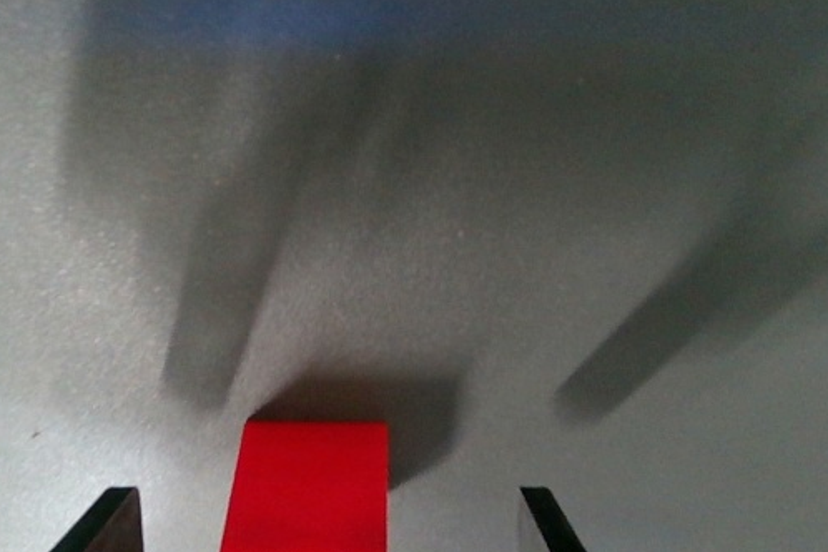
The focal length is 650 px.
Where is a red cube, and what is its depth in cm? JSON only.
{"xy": [305, 544], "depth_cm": 13.4}
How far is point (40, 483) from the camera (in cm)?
18.8
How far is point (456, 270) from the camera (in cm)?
12.7
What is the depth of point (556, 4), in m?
0.092
